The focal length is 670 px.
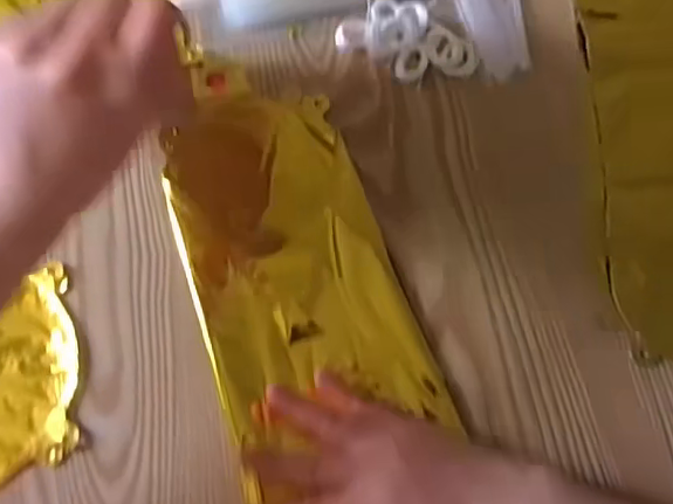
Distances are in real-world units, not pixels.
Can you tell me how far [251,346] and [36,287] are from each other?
145mm

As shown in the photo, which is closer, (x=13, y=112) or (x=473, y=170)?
(x=13, y=112)

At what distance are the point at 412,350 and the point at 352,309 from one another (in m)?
0.047

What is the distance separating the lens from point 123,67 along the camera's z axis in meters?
0.250

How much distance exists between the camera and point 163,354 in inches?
17.00

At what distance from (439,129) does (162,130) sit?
20.0 centimetres

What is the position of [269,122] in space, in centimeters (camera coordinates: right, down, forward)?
(-4.9, -9.4, 48.5)

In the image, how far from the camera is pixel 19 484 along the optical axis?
0.401 m

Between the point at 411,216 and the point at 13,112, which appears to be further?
the point at 411,216

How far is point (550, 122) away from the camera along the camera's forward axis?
19.49 inches

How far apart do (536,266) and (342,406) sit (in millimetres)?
168

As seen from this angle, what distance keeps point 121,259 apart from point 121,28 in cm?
22.2

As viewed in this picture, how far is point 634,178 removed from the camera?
489 millimetres

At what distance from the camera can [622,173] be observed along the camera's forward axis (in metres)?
0.490

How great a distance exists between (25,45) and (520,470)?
32.9cm

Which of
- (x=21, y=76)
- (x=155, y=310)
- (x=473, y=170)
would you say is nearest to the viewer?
(x=21, y=76)

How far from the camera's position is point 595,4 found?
0.543 m

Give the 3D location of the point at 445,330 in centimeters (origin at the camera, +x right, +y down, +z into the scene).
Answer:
(7.0, 5.2, 44.7)

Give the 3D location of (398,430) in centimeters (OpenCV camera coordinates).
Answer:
(3.4, 10.1, 38.5)

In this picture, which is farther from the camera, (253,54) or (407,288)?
(253,54)

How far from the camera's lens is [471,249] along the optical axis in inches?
18.36

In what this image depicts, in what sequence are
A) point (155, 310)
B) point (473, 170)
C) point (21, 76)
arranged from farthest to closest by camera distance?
point (473, 170), point (155, 310), point (21, 76)

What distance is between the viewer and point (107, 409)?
1.370ft
